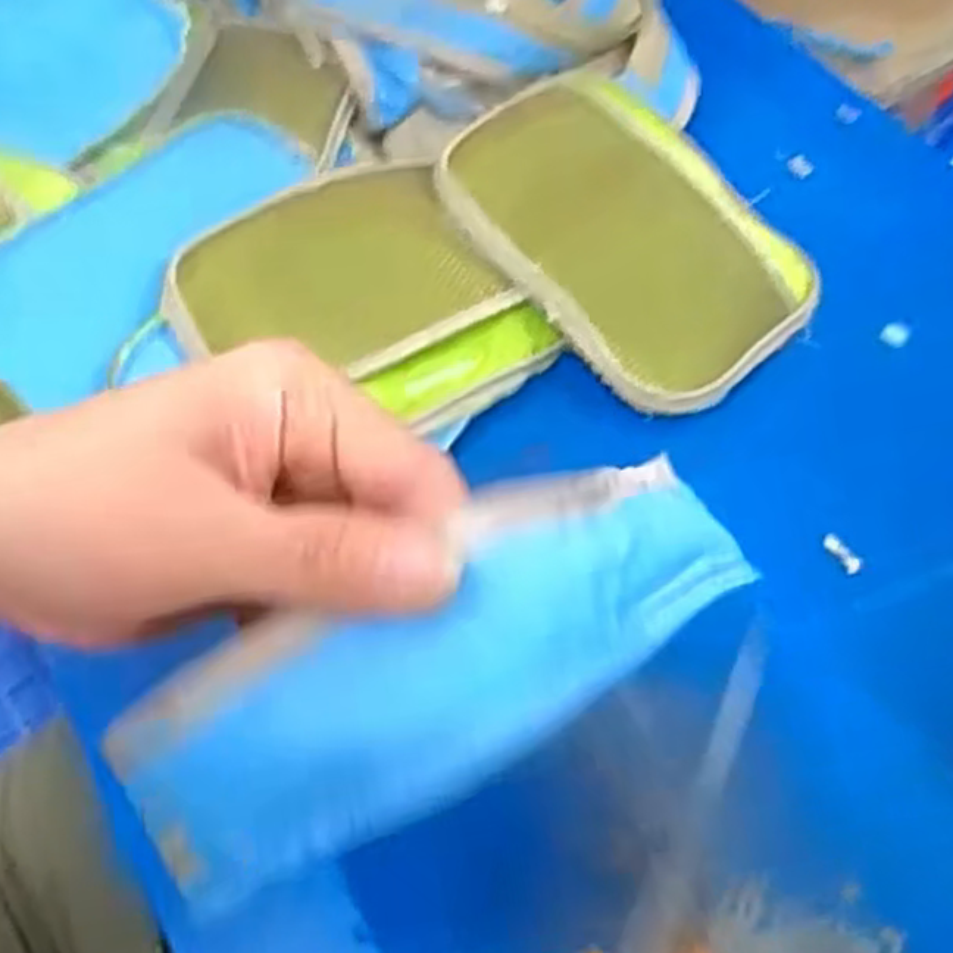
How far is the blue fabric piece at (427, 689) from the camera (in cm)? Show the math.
Edges: (146, 834), (704, 505)
Real span ≈ 16.6 cm
Span in the image = √((704 − 146)² + (834 − 505)²) = 648 px
Focal length ≈ 1050 px
Distance from the camera = focal length × real span ÷ span in the image = 1050 × 16.6 ÷ 648 = 26.9 cm
